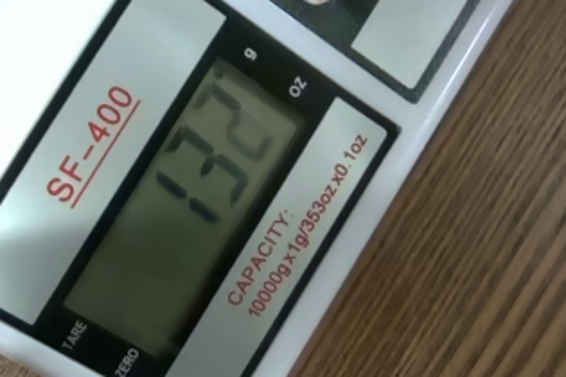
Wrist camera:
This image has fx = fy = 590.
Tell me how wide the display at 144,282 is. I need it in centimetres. 2.0 cm
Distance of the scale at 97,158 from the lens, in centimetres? 10.1 cm
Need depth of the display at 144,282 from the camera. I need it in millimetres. 104 mm
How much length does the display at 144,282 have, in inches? 2.0 in
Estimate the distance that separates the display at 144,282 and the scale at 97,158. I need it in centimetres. 2.3 cm
